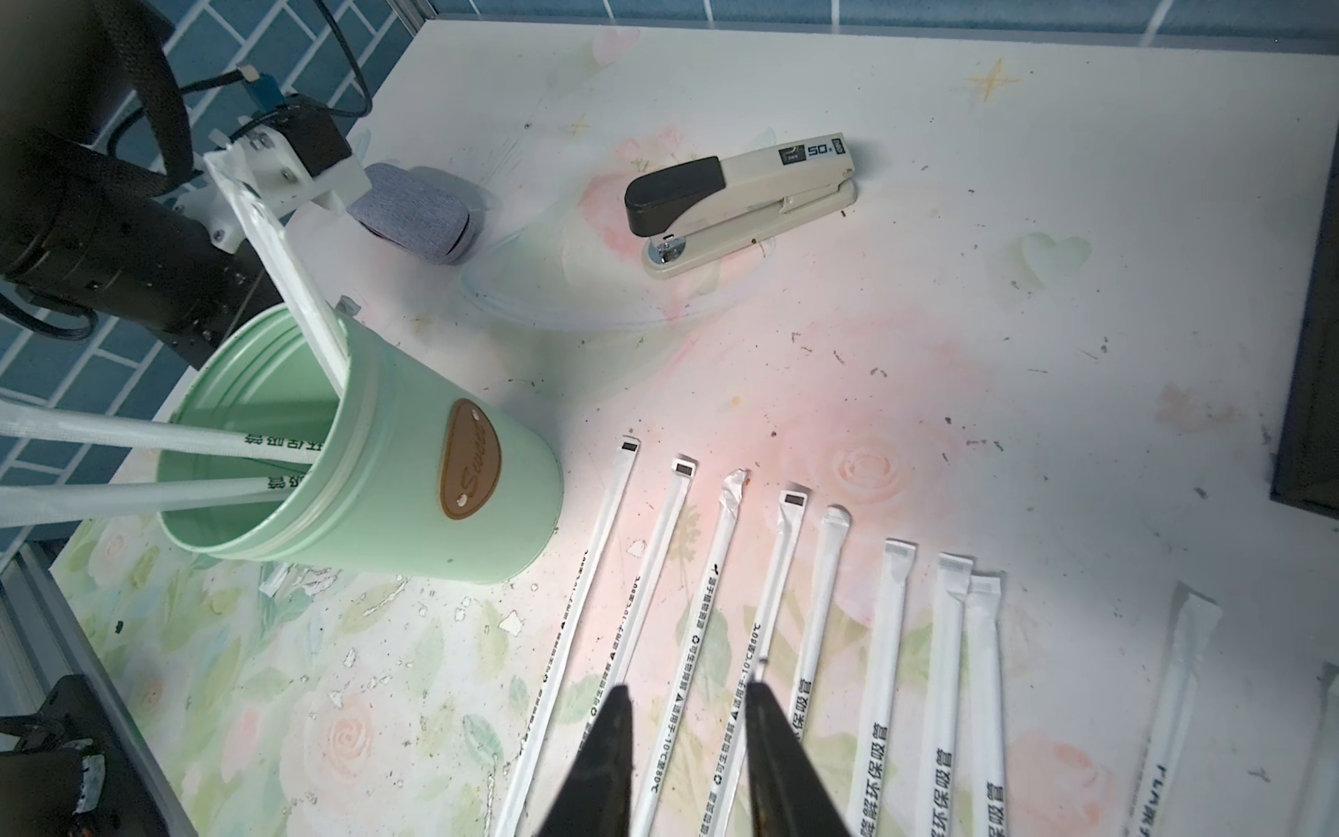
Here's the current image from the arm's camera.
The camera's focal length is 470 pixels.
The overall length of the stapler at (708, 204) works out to 14.4 cm.
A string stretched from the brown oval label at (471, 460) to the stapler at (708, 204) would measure 20.8 cm.
